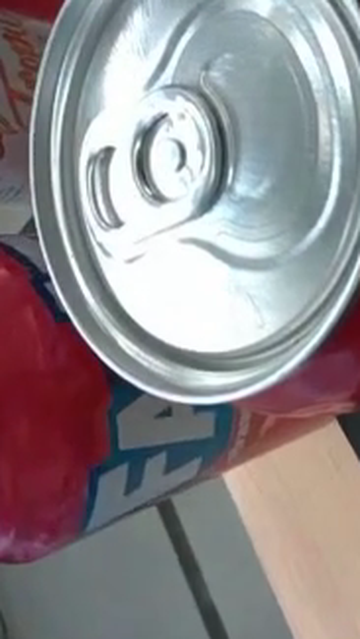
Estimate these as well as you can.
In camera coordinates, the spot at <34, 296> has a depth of 0.119 m.
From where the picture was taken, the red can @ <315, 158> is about 0.061 m away.
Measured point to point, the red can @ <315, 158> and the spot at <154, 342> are 0.032 m apart.
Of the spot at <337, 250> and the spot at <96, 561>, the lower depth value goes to the spot at <337, 250>.
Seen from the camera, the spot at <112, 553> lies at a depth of 2.082 m.
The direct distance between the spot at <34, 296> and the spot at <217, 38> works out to 0.067 m.
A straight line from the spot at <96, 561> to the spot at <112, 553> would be 0.097 m long.
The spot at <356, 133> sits 0.057 m from the camera.
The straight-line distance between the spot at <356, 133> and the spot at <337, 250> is 0.012 m.
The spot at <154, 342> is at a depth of 0.080 m.
